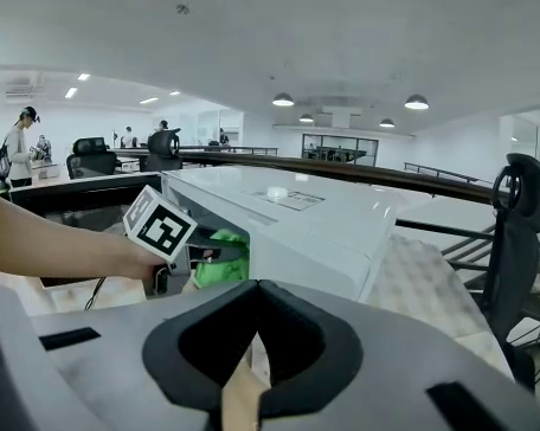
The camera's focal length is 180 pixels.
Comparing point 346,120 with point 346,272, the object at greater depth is point 346,120.
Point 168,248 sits twenty-two centimetres from the camera.
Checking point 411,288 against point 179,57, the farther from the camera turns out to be point 179,57.
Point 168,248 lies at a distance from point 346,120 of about six hundred eighty-nine centimetres.
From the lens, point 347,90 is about four hundred fifty-one centimetres away.
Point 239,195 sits twenty-two centimetres from the camera.
